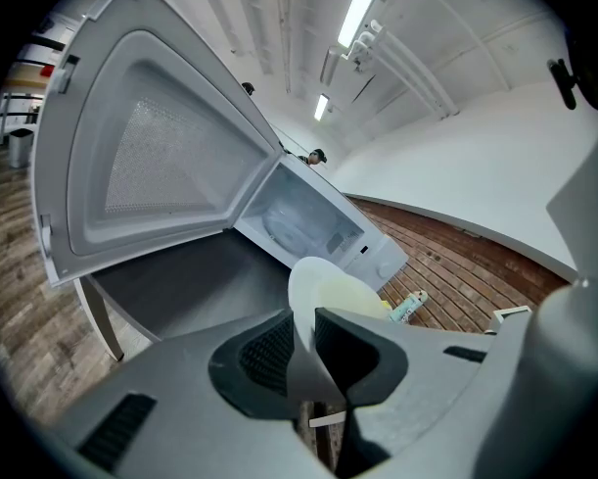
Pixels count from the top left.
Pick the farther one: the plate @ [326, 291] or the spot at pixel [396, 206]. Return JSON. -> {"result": "spot at pixel [396, 206]"}
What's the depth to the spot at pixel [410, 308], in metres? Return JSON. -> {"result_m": 0.592}
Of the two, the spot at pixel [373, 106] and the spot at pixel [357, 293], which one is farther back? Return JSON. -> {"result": "spot at pixel [373, 106]"}
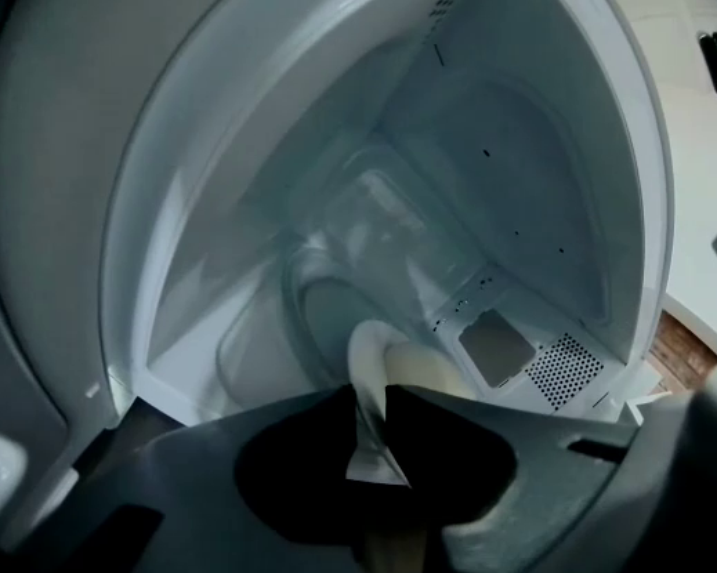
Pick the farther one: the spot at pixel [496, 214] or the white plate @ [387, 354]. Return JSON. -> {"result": "spot at pixel [496, 214]"}
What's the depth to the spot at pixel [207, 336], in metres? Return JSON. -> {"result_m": 0.090}
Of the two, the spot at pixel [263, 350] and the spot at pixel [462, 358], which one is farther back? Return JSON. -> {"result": "spot at pixel [462, 358]"}
